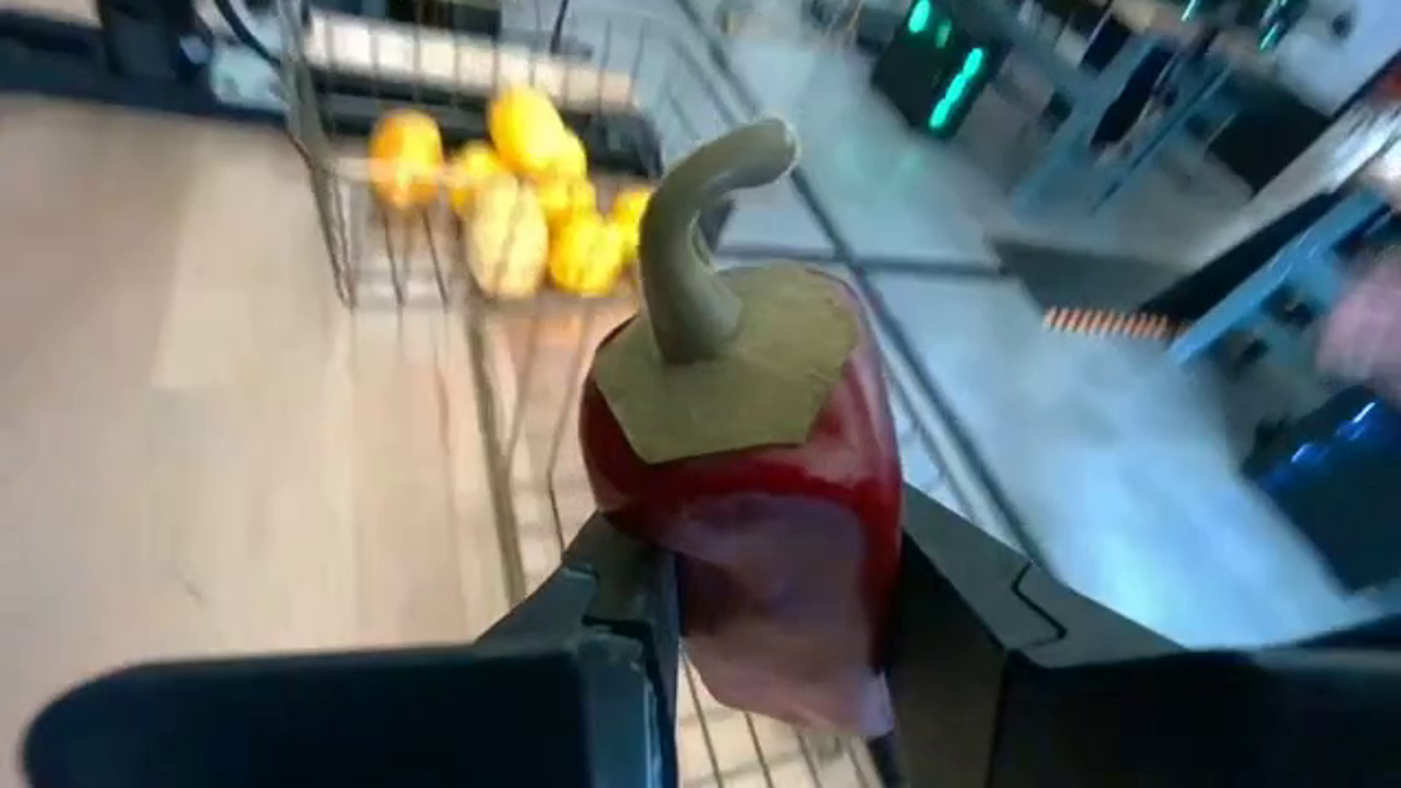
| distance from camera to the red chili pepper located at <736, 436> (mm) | 77 |
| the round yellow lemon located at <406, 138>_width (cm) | 5 |
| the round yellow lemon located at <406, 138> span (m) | 0.07 |
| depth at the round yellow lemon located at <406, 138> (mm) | 501 |
